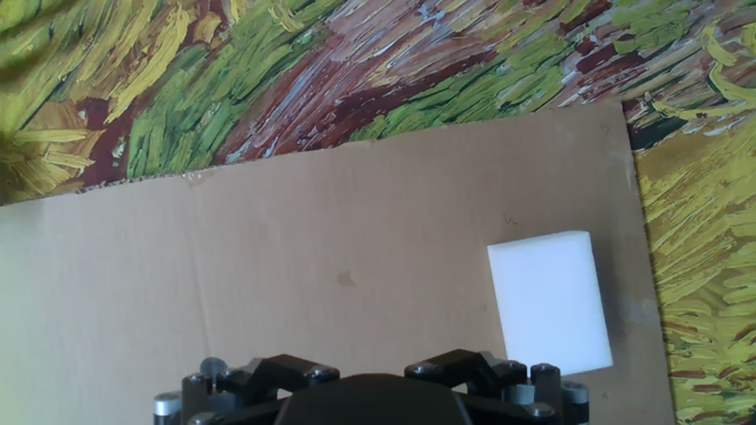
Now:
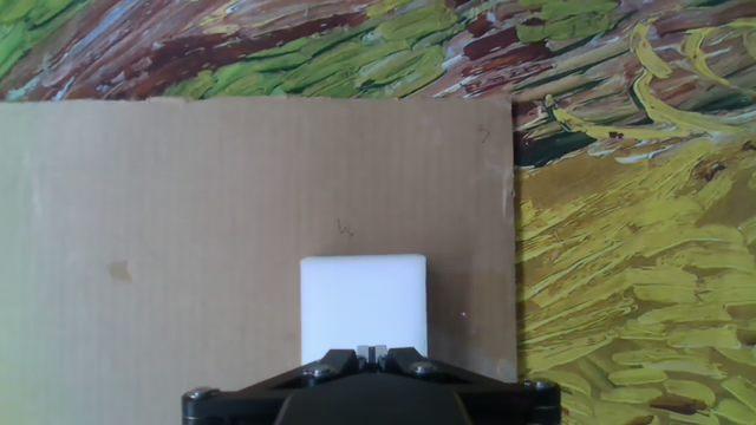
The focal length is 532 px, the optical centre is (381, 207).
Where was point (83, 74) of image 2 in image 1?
[284, 133]
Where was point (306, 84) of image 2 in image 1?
[458, 113]
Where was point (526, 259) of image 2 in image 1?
[649, 220]
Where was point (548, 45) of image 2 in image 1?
[640, 53]
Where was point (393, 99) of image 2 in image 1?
[529, 114]
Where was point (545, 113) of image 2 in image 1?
[646, 107]
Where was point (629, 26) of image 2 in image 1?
[698, 29]
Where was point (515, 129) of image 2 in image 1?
[626, 122]
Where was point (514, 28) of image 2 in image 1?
[612, 44]
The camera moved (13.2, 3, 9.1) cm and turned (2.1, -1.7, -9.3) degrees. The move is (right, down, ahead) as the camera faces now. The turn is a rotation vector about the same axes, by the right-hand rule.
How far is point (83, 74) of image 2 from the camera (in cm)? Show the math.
Same point in image 1: (284, 133)
Lens distortion: small
Corrected for the turn = (284, 133) rotated by (-2.1, 1.7, 9.3) degrees = (312, 140)
Disparity in x = 312 - 83 = 229 px
Pixels from centre = 312 - 381 = -69 px
Depth = (focal length · move right - pixels from centre · move ahead) / disparity = (532 · 13.2 - (-69) · 9.1) / 229 = (7022.4 - (-627.9)) / 229 = 7650.3 / 229 = 33.4 cm
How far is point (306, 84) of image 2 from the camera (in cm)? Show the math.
Same point in image 1: (458, 113)
Lens distortion: small
Corrected for the turn = (458, 113) rotated by (-2.1, 1.7, 9.3) degrees = (486, 147)
Disparity in x = 486 - 306 = 180 px
Pixels from centre = 486 - 381 = 105 px
Depth = (focal length · move right - pixels from centre · move ahead) / disparity = (532 · 13.2 - 105 · 9.1) / 180 = (7022.4 - 955.5) / 180 = 6066.9 / 180 = 33.7 cm
